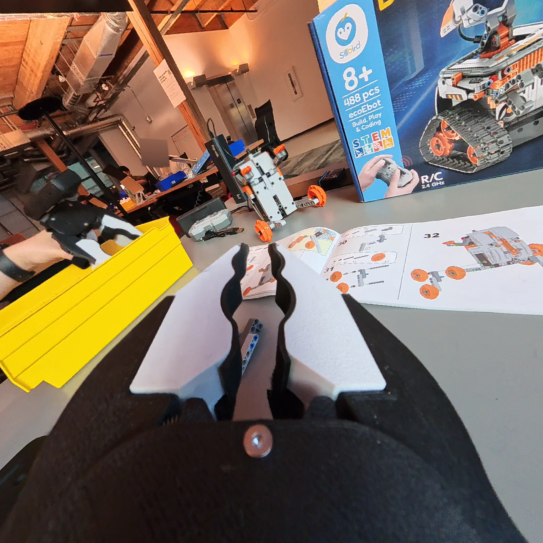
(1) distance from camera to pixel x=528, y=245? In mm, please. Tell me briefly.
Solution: Looks like 197 millimetres.
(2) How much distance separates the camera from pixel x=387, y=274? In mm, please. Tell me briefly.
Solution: Depth: 232 millimetres.
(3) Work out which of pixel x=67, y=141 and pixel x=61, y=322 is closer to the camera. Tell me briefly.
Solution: Pretty sure it's pixel x=61, y=322.
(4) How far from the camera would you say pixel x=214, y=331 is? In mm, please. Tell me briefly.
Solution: 79 millimetres from the camera.
